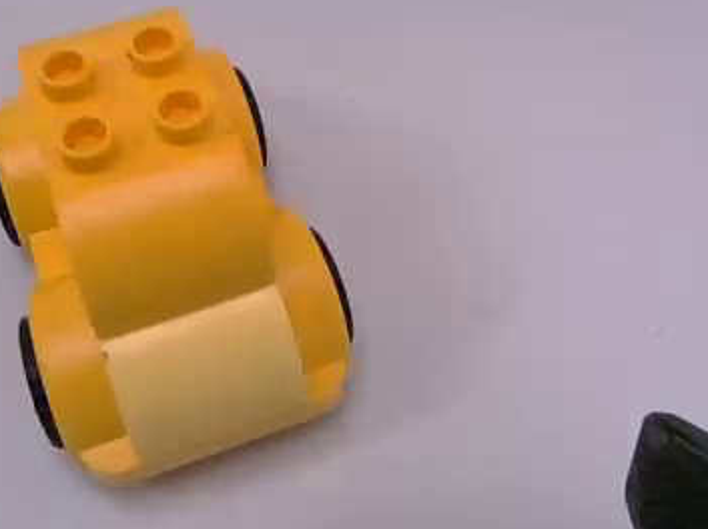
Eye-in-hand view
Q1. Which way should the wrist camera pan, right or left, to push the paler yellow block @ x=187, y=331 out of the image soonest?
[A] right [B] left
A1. [A] right

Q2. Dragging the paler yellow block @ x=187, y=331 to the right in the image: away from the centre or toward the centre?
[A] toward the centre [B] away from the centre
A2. [A] toward the centre

